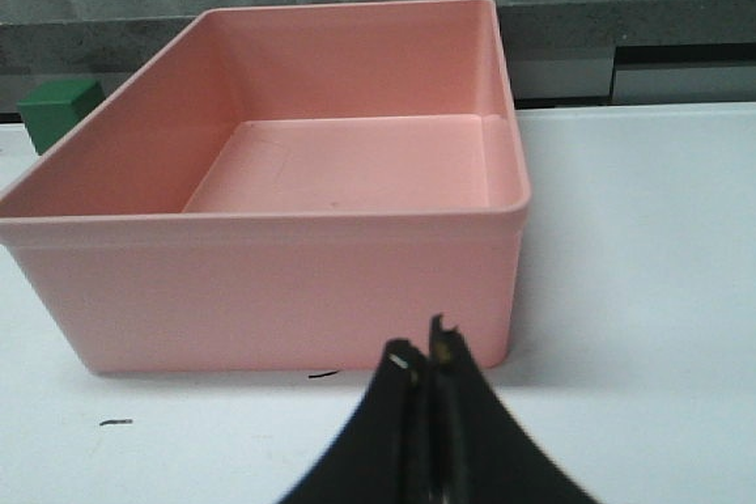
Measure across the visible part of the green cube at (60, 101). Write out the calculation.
Physical size: about 6.4 cm
Endpoints: (27, 130), (88, 78)
Size in the image = sqrt((88 - 27)^2 + (130 - 78)^2) = 80 px
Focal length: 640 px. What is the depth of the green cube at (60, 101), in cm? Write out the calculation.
Depth = focal length * physical size / size in the image = 640 * 6.4 / 80 = 51.2 cm
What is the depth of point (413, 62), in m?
0.541
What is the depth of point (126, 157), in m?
0.391
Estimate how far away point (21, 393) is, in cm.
32.7
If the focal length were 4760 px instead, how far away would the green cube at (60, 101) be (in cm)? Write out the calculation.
Depth = focal length * physical size / size in the image = 4760 * 6.4 / 80 = 380.8 cm
